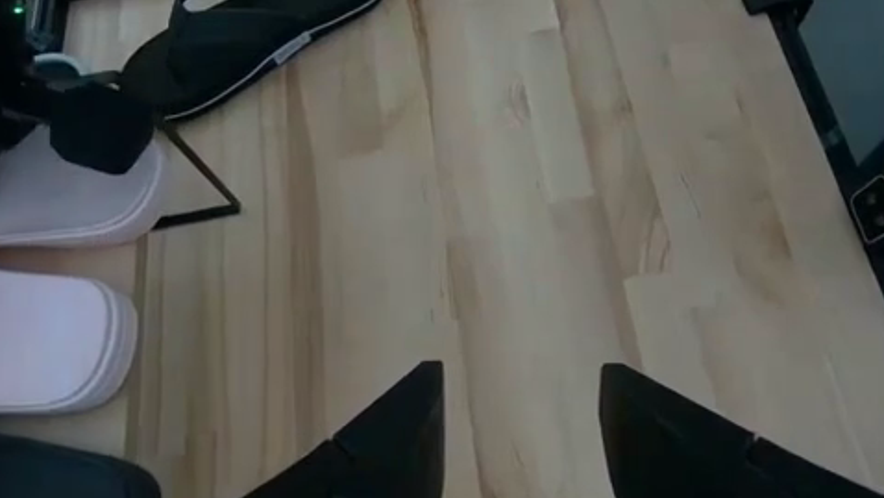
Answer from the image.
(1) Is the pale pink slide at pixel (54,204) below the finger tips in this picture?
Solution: no
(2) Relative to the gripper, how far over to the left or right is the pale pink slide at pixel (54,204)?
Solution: 28.7 centimetres left
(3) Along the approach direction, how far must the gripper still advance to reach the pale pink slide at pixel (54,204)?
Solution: 29.4 centimetres
